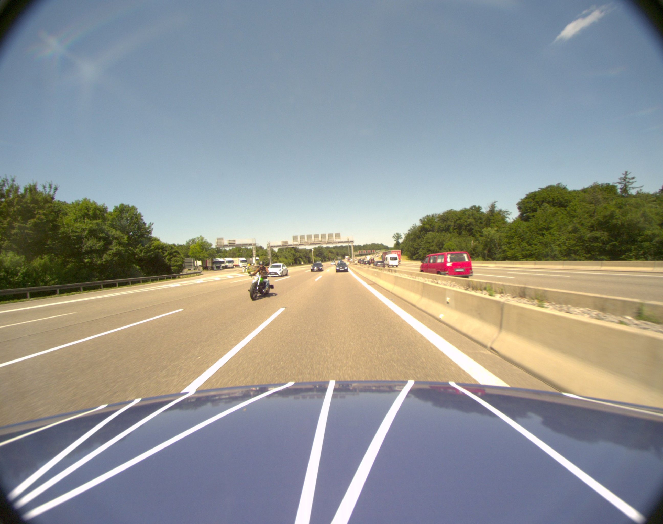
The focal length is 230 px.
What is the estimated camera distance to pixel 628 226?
159 ft

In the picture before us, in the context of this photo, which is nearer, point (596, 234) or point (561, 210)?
point (596, 234)

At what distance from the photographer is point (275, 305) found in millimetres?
8978

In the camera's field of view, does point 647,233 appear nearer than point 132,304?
No

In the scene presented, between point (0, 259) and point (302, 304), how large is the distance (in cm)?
2596

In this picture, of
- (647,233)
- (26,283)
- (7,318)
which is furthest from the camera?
(647,233)

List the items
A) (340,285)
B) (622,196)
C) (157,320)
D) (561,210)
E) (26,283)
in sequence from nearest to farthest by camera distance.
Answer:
(157,320)
(340,285)
(26,283)
(622,196)
(561,210)

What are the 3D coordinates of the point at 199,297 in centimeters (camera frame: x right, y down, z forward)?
(-677, 166, 1179)

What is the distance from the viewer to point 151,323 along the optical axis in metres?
6.74

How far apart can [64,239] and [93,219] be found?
964cm

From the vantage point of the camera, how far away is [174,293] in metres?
14.2

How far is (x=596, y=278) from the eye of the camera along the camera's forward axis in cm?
1491

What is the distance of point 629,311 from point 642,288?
21.9 feet

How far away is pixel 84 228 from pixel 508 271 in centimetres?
4018

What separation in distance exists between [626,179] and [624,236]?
1937 cm

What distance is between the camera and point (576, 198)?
71.3 meters

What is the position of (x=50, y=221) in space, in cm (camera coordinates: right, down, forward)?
(-2624, -402, 2164)

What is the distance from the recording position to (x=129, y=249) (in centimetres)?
3298

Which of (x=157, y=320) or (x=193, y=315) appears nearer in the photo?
(x=157, y=320)

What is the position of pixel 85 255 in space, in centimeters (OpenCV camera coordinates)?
(-2763, -97, 2596)

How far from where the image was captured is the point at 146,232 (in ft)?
118

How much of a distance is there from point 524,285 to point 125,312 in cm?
1868

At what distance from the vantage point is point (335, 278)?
21.8 meters
